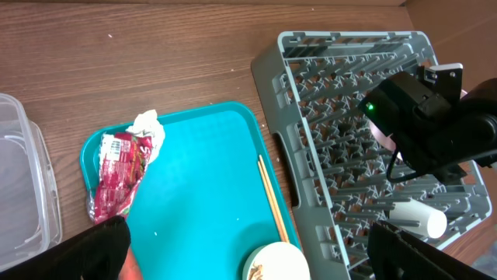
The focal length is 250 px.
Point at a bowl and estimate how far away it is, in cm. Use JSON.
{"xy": [280, 257], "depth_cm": 45.2}
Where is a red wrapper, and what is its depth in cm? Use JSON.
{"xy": [126, 148], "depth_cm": 37.7}
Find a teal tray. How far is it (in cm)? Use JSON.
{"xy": [200, 221], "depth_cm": 42.9}
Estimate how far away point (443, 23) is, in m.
0.784
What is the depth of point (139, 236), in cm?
38.8
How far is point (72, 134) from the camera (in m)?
0.384
